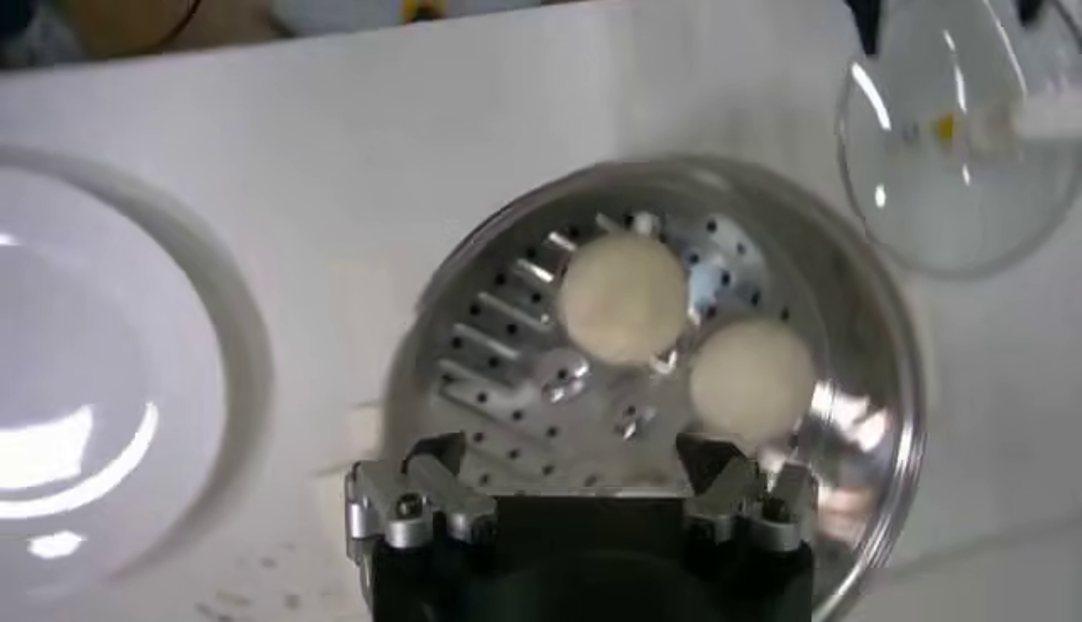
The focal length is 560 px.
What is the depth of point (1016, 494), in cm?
61.4
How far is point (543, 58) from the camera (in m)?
0.47
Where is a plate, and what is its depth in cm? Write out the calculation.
Position in the image: (114, 413)
Edges: (113, 207), (113, 573)
Size in the image = 573 - 207 = 366 px
Physical size ≈ 28.3 cm
Distance from the camera = focal length × physical size / size in the image = 560 × 28.3 / 366 = 43.3 cm
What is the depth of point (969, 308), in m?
0.57
